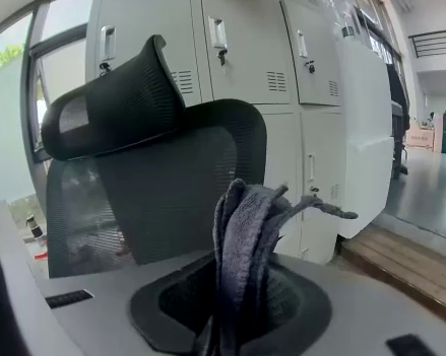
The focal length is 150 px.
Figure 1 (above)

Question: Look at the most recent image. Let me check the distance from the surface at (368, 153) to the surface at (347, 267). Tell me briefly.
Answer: 68.6 cm or so.

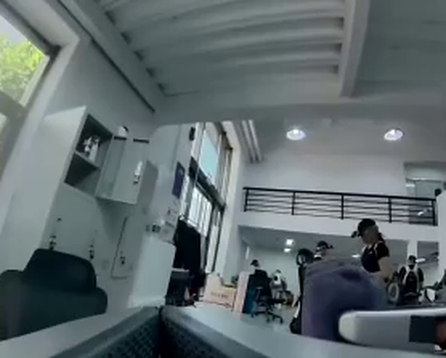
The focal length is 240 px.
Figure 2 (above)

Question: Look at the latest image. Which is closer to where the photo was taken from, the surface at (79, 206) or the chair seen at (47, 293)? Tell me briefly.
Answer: The chair seen at (47, 293), it seems.

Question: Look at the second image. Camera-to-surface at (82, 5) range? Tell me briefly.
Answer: Looks like 146.3 cm.

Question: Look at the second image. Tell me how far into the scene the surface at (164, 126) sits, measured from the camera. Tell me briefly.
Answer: Looks like 293.8 cm.

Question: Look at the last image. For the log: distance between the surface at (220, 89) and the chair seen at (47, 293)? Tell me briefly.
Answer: Straight line: 248.3 cm.

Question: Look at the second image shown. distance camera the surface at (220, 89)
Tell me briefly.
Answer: I'd estimate 265.4 cm.

